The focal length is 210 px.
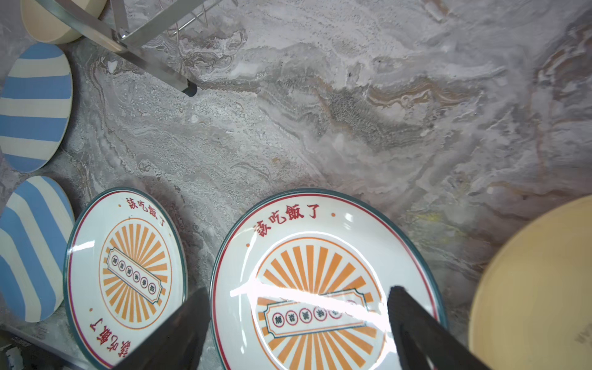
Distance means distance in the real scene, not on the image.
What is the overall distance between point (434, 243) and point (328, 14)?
0.225 m

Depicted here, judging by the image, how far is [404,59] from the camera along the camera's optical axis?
0.186 metres

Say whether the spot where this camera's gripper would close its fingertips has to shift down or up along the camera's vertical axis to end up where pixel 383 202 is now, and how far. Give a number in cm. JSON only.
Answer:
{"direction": "up", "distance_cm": 3.2}

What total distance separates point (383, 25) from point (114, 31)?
0.237 m

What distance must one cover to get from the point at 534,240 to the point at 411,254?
73mm

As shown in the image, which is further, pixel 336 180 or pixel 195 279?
pixel 195 279

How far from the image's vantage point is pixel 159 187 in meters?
0.264

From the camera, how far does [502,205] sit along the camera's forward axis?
0.520 ft

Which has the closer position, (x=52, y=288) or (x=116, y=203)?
(x=116, y=203)

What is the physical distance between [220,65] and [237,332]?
273 mm

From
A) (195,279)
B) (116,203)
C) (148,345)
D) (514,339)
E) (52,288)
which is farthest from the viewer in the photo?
(52,288)

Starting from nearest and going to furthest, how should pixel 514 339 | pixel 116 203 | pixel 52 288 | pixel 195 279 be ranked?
pixel 514 339 < pixel 195 279 < pixel 116 203 < pixel 52 288

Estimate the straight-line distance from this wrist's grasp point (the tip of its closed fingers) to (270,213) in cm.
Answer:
10.9

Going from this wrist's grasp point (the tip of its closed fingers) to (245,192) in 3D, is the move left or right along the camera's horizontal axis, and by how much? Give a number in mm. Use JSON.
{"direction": "left", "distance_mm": 55}

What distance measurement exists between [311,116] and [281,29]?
3.89 inches

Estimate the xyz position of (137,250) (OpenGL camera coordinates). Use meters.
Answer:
(-0.203, -0.084, -0.264)

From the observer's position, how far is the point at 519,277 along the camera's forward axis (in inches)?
5.62

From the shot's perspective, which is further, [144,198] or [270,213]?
[144,198]

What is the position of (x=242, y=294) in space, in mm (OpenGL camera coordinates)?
(-55, -107, -209)

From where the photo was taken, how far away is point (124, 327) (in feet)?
0.857

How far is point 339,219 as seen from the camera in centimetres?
18.3

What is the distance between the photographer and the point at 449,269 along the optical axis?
166 mm

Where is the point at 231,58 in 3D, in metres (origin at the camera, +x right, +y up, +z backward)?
(-0.077, 0.133, -0.242)

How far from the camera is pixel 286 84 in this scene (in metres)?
0.219

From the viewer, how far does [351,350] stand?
0.591 ft

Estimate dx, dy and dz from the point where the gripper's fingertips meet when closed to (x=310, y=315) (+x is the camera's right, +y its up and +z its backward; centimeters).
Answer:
(1.3, -6.6, -9.8)

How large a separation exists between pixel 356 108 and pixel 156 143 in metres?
0.250
